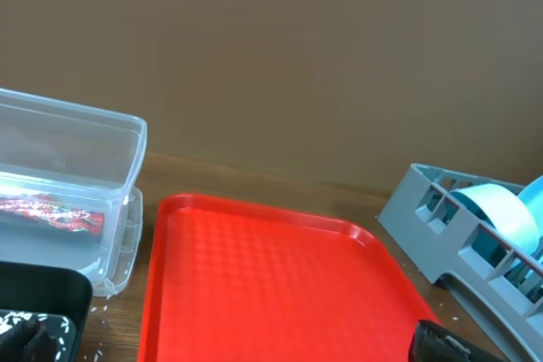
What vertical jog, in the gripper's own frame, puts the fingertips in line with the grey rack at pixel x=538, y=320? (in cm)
It's 18.0 cm down.

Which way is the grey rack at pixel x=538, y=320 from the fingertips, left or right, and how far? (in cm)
Close to 29.5 cm to the right.

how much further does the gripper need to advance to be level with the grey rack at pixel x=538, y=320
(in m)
Roughly 0.201 m ahead of the tips.

